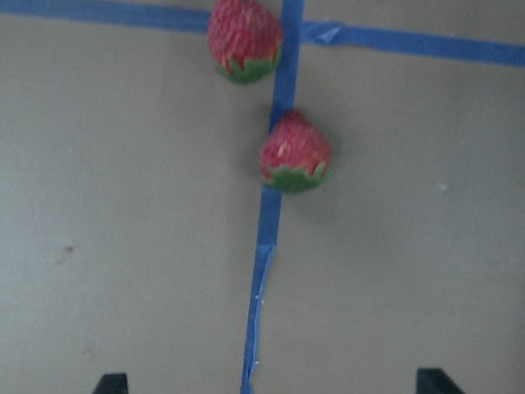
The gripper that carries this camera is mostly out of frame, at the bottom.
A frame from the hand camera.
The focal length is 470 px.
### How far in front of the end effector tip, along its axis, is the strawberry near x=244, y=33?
Roughly 1.5 in

